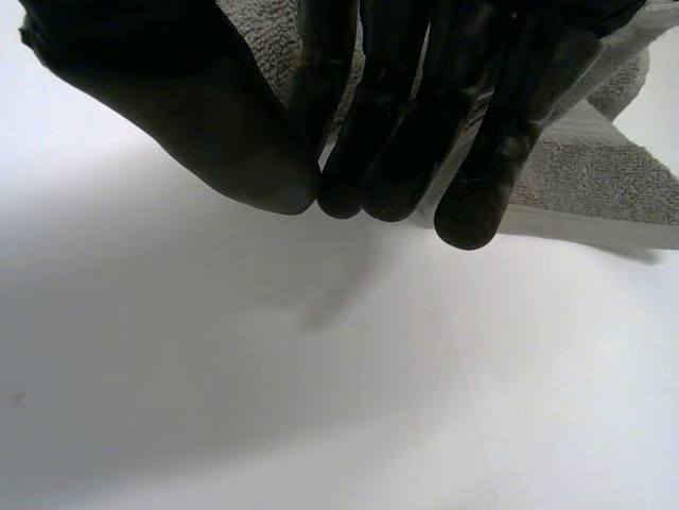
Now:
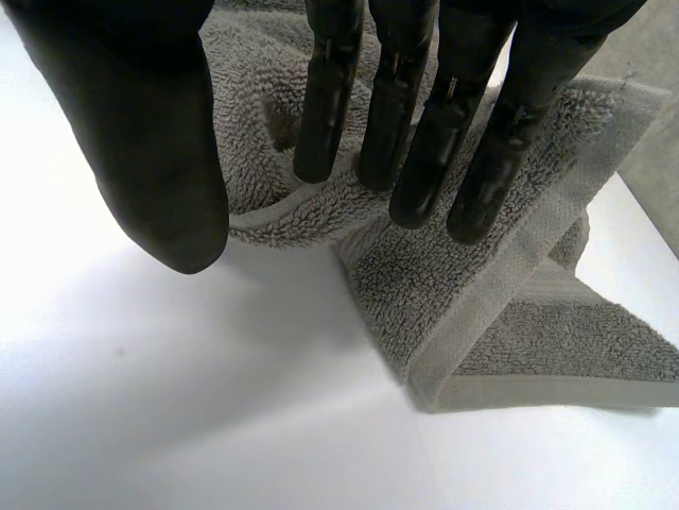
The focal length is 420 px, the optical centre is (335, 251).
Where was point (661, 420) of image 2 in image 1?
[663, 267]
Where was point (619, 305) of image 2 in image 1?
[643, 148]
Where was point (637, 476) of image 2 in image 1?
[625, 308]
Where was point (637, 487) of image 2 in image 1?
[623, 316]
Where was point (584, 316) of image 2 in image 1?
[604, 157]
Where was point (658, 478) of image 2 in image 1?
[645, 313]
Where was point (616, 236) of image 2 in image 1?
[663, 99]
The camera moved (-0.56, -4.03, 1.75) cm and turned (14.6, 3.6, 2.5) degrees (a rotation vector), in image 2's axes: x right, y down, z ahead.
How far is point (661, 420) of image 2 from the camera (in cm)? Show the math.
In image 1: (663, 267)
Lens distortion: small
Corrected for the turn = (663, 267) rotated by (-14.6, -3.6, -2.5) degrees = (636, 360)
Shift in y = 360 - 420 = -60 px
Pixels from centre = 360 - 251 = 109 px
Depth = (focal length · move down - pixels from centre · move ahead) / shift = (420 · (-4.03) - 109 · 1.75) / (-60) = (-1692.6 - 190.75) / (-60) = -1883.35 / (-60) = 31.4 cm
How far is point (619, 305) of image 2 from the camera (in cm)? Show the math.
In image 1: (643, 148)
Lens distortion: small
Corrected for the turn = (643, 148) rotated by (-14.6, -3.6, -2.5) degrees = (593, 247)
Shift in y = 247 - 305 = -58 px
Pixels from centre = 247 - 251 = -4 px
Depth = (focal length · move down - pixels from centre · move ahead) / shift = (420 · (-4.03) - (-4) · 1.75) / (-58) = (-1692.6 - (-7)) / (-58) = -1685.6 / (-58) = 29.1 cm
